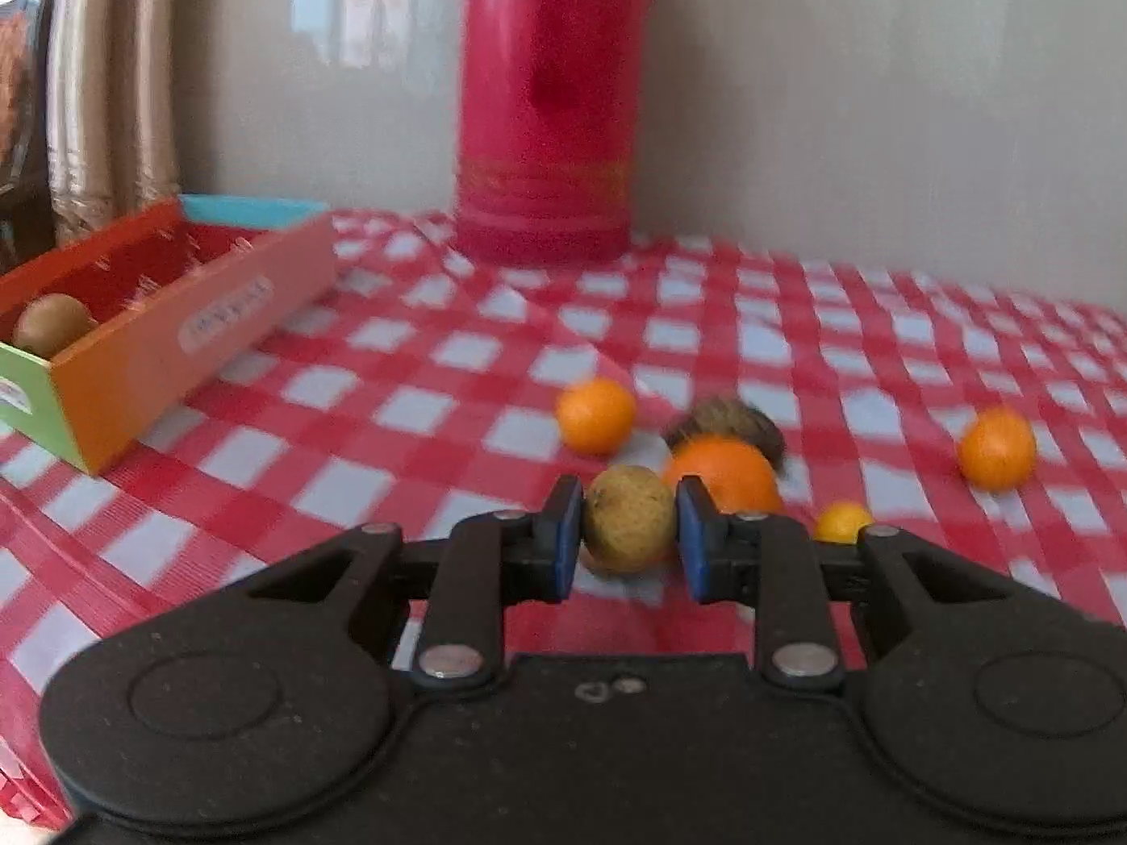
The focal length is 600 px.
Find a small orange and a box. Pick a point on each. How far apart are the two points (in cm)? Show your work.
Small orange: pixel (598, 410), depth ~ 23.6 cm
Box: pixel (185, 282), depth ~ 23.0 cm
Offset in the image plane ~ 20.8 cm
Depth offset = 23.6 - 23.0 = 0.6 cm
Distance = sqrt(offset in the image plane**2 + depth offset**2) = sqrt(20.8**2 + 0.6**2) = 20.8 cm
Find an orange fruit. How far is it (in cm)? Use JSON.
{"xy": [997, 449], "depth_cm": 22.6}
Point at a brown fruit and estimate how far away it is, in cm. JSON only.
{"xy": [634, 544], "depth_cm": 12.2}
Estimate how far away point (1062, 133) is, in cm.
44.6
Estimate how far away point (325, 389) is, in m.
0.269
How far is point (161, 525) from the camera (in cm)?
17.0
